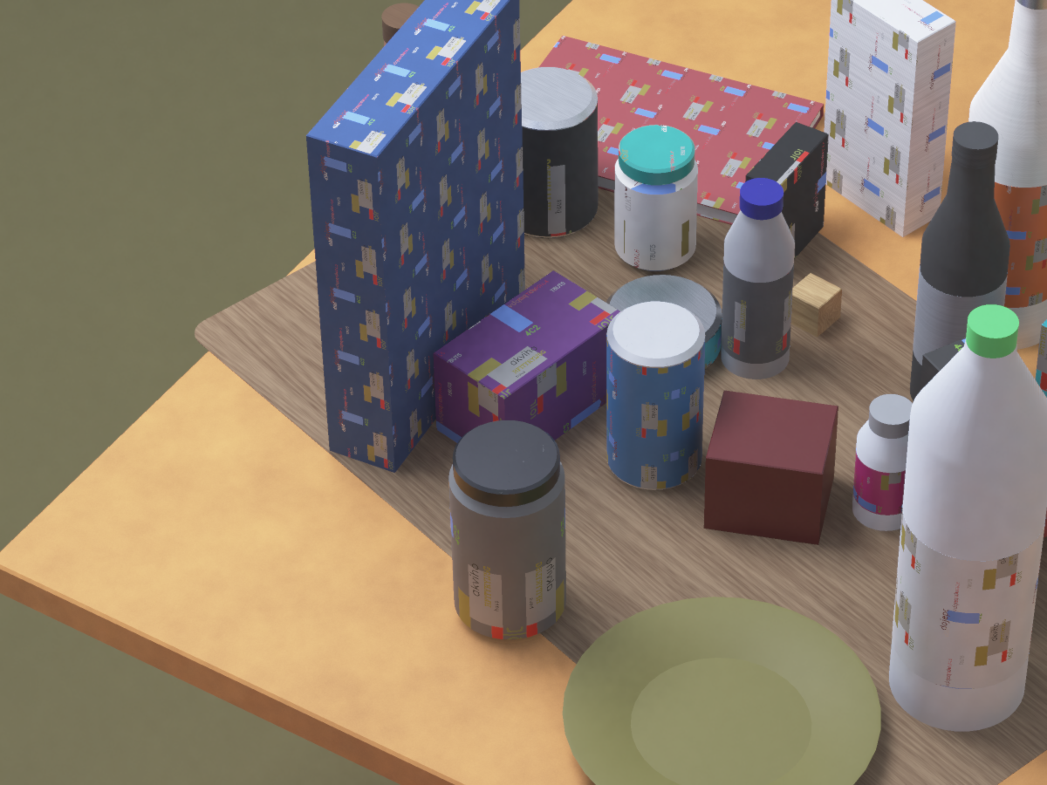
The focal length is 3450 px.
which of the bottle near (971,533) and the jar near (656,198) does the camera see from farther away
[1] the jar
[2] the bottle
[1]

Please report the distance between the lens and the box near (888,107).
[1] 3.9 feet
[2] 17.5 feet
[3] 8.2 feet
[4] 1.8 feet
[3]

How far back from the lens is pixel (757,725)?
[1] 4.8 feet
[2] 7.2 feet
[2]

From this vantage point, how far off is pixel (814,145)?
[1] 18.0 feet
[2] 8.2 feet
[2]

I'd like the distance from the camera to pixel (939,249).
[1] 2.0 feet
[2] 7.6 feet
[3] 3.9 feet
[2]

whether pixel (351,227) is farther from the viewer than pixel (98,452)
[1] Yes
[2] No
[2]

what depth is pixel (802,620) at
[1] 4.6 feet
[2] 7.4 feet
[2]

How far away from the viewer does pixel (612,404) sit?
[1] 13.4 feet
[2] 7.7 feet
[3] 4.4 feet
[2]

